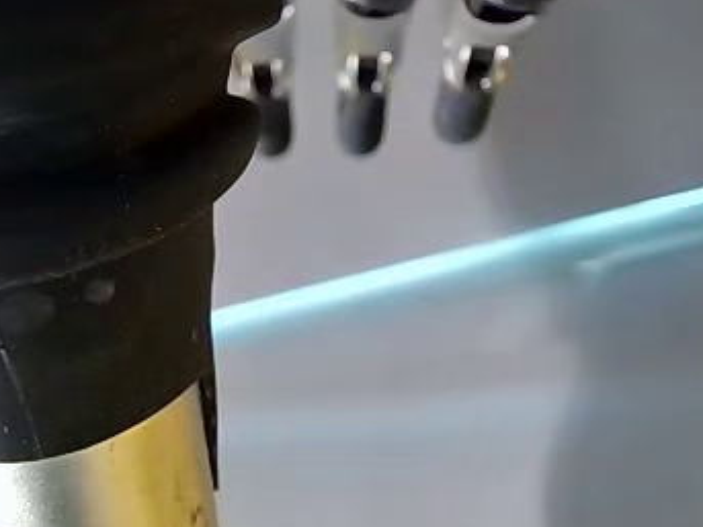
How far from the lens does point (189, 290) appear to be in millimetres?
76

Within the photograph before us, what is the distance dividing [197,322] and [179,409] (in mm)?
12

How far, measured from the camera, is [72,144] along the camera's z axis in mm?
57

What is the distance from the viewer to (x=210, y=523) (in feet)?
0.309

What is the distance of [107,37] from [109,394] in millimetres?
44

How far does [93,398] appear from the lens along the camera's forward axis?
7.4cm

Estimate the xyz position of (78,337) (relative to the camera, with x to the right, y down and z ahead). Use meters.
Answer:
(-0.031, 0.009, 0.068)

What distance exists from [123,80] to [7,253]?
0.065 ft

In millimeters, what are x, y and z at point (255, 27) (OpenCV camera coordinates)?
(-11, -26, 66)

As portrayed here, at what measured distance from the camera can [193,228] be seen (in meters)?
0.071

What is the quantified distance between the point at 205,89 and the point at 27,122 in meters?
0.020

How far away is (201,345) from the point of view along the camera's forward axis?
0.083 metres

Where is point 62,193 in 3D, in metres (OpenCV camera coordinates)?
(-0.028, -0.007, 0.057)

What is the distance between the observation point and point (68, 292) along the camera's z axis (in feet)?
0.211

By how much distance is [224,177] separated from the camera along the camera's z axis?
0.231ft

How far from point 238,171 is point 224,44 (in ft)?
0.051

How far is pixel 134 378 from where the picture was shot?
0.075 meters
